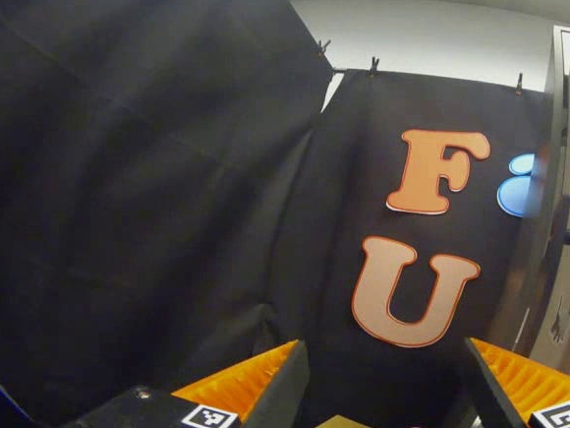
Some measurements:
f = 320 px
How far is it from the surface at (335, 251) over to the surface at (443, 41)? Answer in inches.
Approximately 48.5 in.
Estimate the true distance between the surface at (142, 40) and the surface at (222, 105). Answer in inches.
Just about 9.9 in.
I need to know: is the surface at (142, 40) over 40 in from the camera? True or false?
False.
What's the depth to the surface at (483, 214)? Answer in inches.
It's 27.4 in away.
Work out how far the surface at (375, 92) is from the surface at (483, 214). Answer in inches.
Approximately 24.1 in.
